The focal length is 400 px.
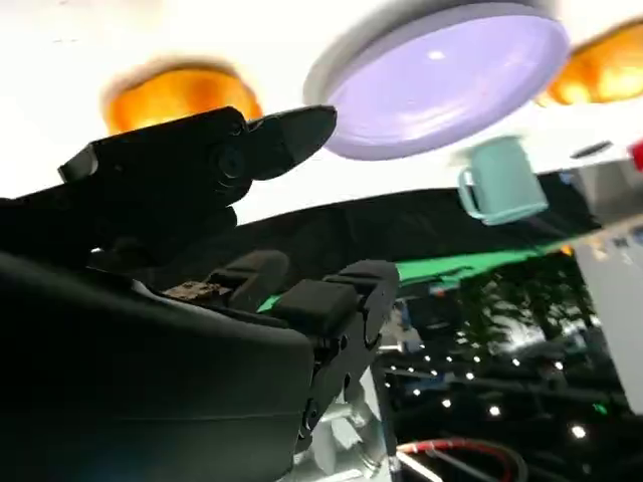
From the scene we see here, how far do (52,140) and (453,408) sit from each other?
492.5cm

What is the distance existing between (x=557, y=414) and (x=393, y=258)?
13.396 ft

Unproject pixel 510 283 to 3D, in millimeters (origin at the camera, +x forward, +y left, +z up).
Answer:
(4098, -1975, -408)

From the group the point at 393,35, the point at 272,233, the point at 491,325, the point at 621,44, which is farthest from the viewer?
the point at 491,325

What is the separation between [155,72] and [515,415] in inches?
190.76

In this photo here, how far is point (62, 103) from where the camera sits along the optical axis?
0.256 meters

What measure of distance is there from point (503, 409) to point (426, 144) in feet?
15.167

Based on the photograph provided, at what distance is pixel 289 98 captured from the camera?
0.303 meters

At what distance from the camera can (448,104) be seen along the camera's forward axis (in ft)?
1.186

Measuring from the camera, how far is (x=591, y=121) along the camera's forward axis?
0.497m

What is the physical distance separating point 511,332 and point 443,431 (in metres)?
1.447

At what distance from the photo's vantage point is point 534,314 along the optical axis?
157.41 inches

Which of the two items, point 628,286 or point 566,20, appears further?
point 628,286

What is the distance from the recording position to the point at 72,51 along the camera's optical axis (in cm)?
21.7

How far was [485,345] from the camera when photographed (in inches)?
164.52

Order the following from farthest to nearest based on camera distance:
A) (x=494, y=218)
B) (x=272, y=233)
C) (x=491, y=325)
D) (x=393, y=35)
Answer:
(x=491, y=325)
(x=272, y=233)
(x=494, y=218)
(x=393, y=35)

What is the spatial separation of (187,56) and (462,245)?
2.876 feet

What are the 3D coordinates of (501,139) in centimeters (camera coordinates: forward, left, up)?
(48.8, -22.4, 13.2)

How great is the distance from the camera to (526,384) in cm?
410.4

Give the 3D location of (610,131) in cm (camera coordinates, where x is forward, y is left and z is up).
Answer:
(55.5, -41.1, 16.3)

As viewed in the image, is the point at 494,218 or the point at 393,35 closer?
the point at 393,35

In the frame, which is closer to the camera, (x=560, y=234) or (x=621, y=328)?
(x=560, y=234)

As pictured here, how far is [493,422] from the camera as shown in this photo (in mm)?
4238
